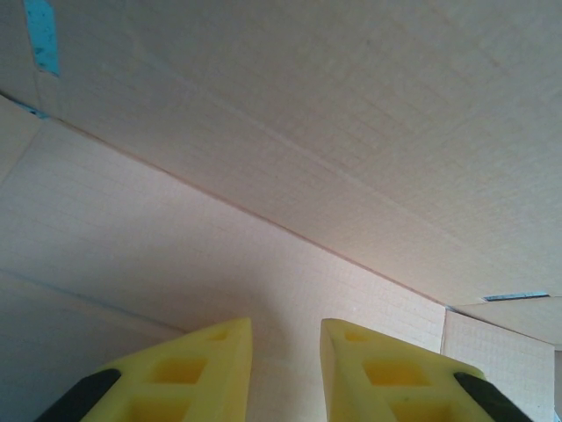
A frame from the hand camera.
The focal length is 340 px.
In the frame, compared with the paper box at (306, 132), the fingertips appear lower.
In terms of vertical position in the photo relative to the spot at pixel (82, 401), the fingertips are further up.
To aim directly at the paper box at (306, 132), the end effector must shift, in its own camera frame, up.
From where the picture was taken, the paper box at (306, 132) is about 6 centimetres away.
